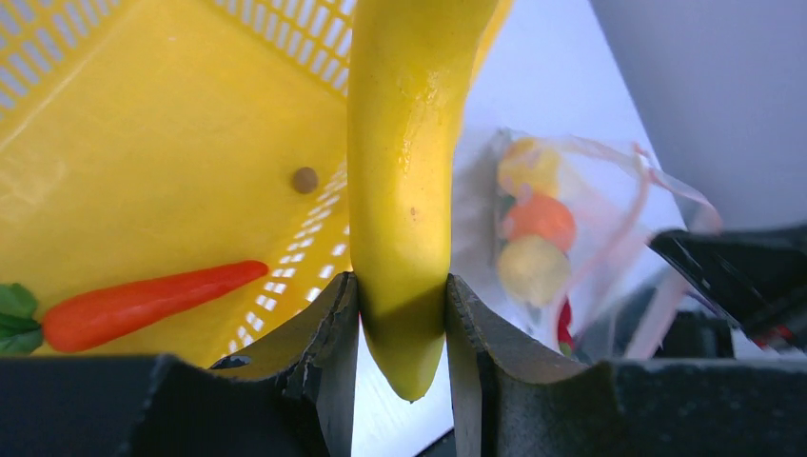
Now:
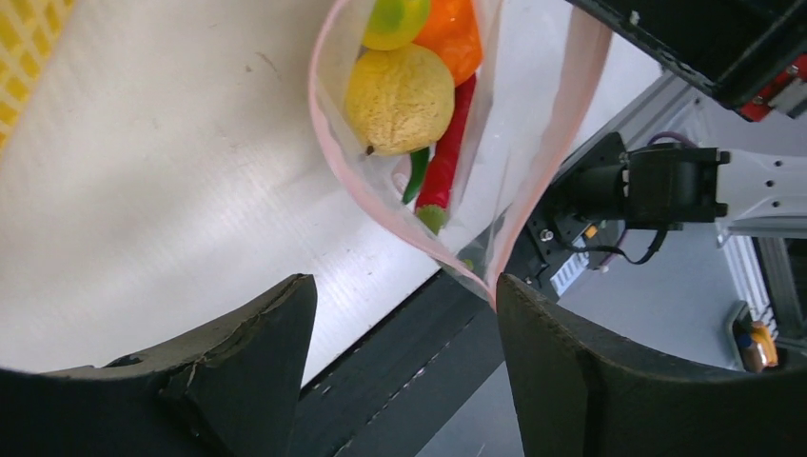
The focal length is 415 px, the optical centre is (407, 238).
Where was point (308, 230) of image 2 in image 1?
hidden
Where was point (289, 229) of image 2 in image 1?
hidden
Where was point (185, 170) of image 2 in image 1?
hidden
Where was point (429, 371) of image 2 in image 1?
out of view
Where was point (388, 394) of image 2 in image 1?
out of view
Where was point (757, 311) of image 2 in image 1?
out of view
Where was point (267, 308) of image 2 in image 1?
on the gripper
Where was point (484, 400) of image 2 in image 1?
out of view
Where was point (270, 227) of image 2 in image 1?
hidden
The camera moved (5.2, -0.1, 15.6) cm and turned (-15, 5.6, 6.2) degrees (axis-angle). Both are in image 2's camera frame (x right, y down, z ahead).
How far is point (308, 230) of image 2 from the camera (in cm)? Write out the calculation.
Same point in image 1: hidden, so can't triangulate
Estimated depth ≈ 34.2 cm
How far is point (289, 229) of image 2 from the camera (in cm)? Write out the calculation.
Same point in image 1: hidden, so can't triangulate
Estimated depth ≈ 33.5 cm
